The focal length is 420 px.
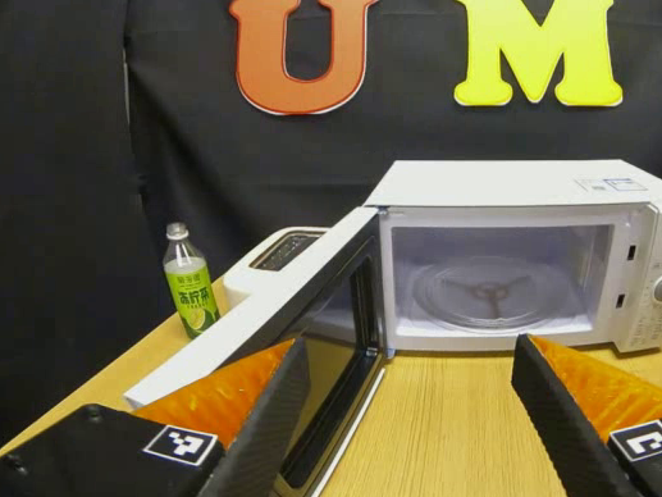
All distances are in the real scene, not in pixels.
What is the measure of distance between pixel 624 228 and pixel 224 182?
0.700m

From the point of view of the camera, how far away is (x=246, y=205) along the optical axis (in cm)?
81.0

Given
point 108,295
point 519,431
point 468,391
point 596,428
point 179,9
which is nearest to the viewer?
point 596,428

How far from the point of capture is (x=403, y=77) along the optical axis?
26.35 inches

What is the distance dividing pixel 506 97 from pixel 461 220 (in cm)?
41.5

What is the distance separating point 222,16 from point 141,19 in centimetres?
18.7

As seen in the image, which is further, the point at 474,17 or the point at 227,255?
the point at 227,255

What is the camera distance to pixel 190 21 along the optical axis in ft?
2.224

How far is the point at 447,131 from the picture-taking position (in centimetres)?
69.1

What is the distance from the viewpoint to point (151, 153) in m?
0.795

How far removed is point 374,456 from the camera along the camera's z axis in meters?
0.365

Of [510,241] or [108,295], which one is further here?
[108,295]

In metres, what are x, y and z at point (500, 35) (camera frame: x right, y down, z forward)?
(0.296, -0.435, 0.598)

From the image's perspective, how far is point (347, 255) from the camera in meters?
0.354

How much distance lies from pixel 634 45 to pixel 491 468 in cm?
82.8

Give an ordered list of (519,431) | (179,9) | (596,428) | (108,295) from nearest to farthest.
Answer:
(596,428), (519,431), (179,9), (108,295)

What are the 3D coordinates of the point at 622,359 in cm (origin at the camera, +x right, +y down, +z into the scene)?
(35.1, 18.4, 41.0)

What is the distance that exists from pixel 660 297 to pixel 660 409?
1.310ft

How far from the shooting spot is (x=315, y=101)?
2.338 feet

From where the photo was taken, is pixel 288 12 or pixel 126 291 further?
pixel 126 291

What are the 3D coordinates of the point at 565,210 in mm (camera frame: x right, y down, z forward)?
(236, -36, 365)

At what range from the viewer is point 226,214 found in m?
0.839

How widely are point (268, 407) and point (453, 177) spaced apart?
45.7 centimetres
